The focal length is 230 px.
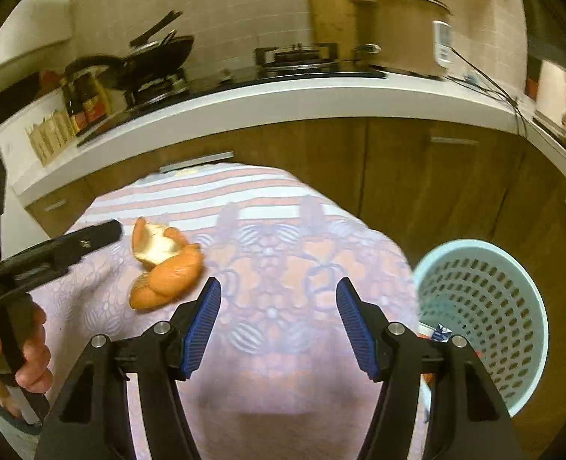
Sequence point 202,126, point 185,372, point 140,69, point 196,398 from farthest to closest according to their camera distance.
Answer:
point 140,69
point 202,126
point 196,398
point 185,372

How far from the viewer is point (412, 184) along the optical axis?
1.412 ft

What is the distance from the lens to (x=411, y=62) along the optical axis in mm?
368

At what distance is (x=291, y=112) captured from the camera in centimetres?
31.4

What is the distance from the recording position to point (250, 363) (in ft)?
0.525

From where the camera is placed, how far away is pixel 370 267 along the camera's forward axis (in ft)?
0.688

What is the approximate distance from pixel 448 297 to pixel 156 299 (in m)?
0.456

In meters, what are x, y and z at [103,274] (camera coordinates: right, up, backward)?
(-0.238, -0.060, -0.233)

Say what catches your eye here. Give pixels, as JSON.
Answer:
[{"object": "light blue perforated basket", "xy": [483, 309]}]

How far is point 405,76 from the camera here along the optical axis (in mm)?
375

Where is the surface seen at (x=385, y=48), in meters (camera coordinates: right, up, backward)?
(0.241, 0.424, -0.374)

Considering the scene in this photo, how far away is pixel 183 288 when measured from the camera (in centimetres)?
19.6

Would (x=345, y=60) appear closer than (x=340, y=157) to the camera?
No

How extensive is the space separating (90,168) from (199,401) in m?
0.470

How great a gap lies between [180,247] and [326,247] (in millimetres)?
150

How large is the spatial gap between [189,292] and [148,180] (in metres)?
0.269

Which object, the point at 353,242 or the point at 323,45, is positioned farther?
the point at 323,45

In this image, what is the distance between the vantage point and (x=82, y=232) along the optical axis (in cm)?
12.2
